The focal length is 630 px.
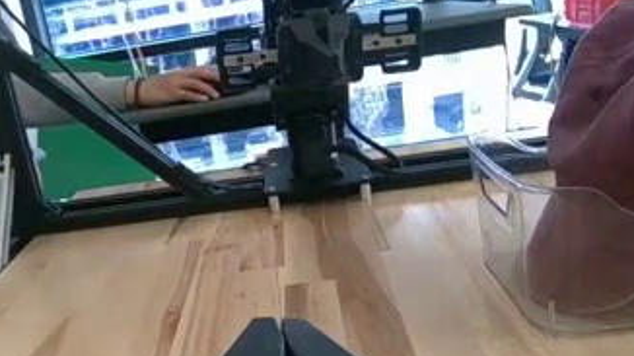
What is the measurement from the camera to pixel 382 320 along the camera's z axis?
485mm

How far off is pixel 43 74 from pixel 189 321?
381mm

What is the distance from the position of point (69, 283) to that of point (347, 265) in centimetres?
28.2

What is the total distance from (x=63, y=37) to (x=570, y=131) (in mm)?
3504

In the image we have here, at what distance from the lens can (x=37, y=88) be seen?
71.2 cm

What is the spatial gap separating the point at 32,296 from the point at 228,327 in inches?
9.25

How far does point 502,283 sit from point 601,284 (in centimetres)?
8.5

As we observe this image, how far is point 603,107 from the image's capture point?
0.47m

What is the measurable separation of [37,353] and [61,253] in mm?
234

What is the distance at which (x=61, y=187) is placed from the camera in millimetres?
964

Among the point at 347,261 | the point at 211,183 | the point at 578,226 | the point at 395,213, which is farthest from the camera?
the point at 211,183

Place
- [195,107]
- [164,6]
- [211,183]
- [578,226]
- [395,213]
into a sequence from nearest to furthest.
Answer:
1. [578,226]
2. [395,213]
3. [211,183]
4. [195,107]
5. [164,6]

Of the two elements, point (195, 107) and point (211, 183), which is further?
point (195, 107)

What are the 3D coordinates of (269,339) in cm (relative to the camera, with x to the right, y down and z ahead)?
(-0.7, 2.4, 9.2)

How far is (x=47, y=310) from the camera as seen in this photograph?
557 millimetres

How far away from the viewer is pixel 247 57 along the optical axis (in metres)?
0.61

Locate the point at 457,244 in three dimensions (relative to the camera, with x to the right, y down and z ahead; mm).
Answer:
(128, 63, 609)

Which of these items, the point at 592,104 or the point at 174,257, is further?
the point at 174,257

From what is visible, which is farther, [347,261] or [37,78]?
[37,78]

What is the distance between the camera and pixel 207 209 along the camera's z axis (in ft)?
2.58

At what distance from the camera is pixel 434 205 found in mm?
714

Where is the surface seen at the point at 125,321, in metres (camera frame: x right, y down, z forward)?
(-0.166, 0.124, 0.521)

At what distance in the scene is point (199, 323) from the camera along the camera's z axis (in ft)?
1.66
